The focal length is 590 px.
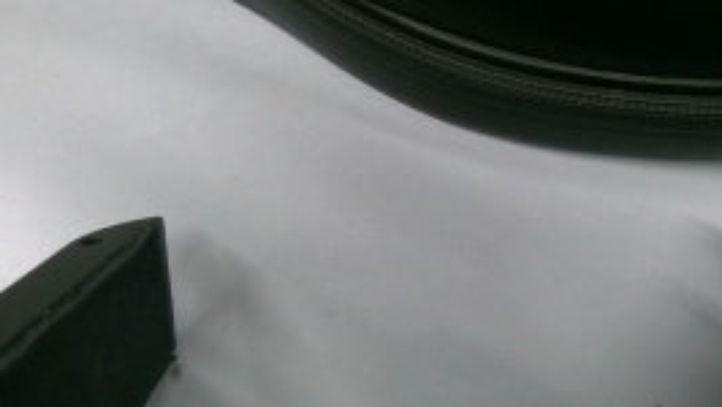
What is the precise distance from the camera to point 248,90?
155mm

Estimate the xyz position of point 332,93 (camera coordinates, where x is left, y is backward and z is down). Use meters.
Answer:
(0.007, -0.151, -0.028)

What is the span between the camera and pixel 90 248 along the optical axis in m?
0.085

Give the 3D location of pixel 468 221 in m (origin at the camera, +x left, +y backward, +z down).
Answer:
(-0.025, -0.136, 0.004)

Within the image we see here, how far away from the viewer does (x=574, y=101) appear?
116mm

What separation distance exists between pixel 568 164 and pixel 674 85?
0.102 ft

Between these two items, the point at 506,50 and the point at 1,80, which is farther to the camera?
the point at 1,80

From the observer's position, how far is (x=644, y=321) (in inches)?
4.88

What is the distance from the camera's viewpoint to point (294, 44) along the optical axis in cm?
15.8

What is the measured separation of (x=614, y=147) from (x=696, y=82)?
24 mm

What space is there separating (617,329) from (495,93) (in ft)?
0.188

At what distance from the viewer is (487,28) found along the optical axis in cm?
11.7

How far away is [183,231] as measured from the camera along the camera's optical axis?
14.2cm

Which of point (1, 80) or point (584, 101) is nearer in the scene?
point (584, 101)

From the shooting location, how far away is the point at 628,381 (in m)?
0.120

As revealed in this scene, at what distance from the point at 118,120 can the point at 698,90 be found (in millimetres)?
136

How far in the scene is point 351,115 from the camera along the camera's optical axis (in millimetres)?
148

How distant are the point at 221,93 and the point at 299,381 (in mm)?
76

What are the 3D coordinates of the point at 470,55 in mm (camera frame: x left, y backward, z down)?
(-23, -120, -30)
